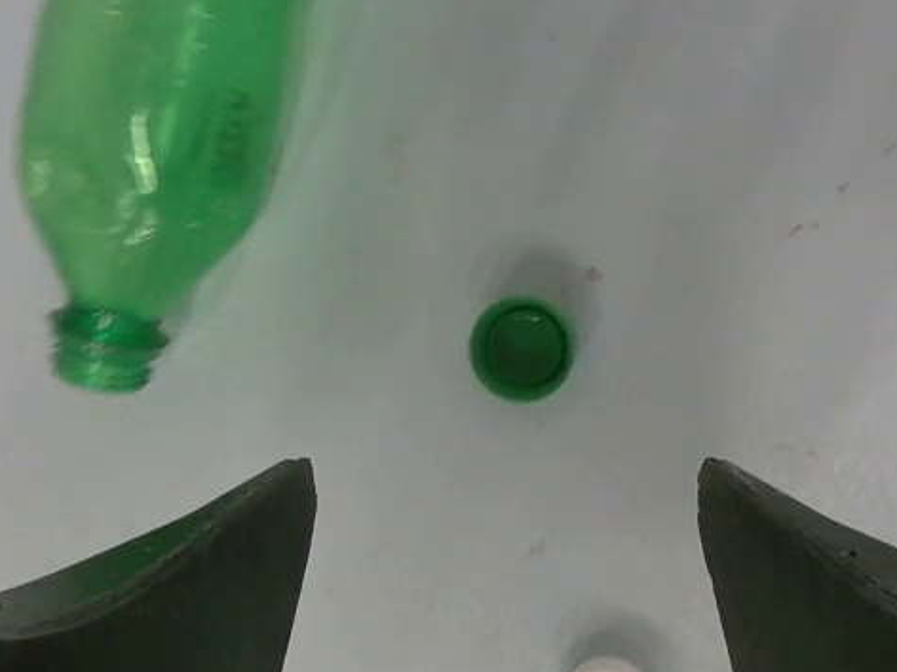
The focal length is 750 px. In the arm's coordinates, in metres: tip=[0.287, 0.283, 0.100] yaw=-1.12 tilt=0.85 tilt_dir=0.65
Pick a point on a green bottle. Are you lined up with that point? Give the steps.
Green bottle: pixel (168, 40)
Going straight down, the gripper lands at: (561, 435)
Error right in the image ≈ -0.090 m
Error up in the image ≈ 0.104 m
Image right, in the arm's axes = (cos(yaw), sin(yaw)) = (cos(-1.12), sin(-1.12)) = (0.436, -0.900)
Image up, in the arm's axes = (-sin(yaw), cos(yaw)) = (0.900, 0.436)
Move = error right * image right + error up * image up = -0.090 * (0.436, -0.900) + 0.104 * (0.900, 0.436) = (0.054, 0.126) m
New position = tip + move = (0.287, 0.283) + (0.054, 0.126) = (0.341, 0.409) m
Length of the move = sqrt(0.054^2 + 0.126^2) = 0.137 m
Lined up (within 0.02 m)? 0.137 >= 0.02, so no
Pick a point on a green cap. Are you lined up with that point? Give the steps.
Green cap: pixel (523, 344)
Going straight down, the gripper lands at: (561, 435)
Error right in the image ≈ -0.010 m
Error up in the image ≈ 0.027 m
Image right, in the arm's axes = (cos(yaw), sin(yaw)) = (cos(-1.12), sin(-1.12)) = (0.436, -0.900)
Image up, in the arm's axes = (-sin(yaw), cos(yaw)) = (0.900, 0.436)
Move = error right * image right + error up * image up = -0.010 * (0.436, -0.900) + 0.027 * (0.900, 0.436) = (0.020, 0.021) m
New position = tip + move = (0.287, 0.283) + (0.020, 0.021) = (0.307, 0.304) m
Length of the move = sqrt(0.020^2 + 0.021^2) = 0.029 m
Lined up (within 0.02 m)? 0.029 >= 0.02, so no
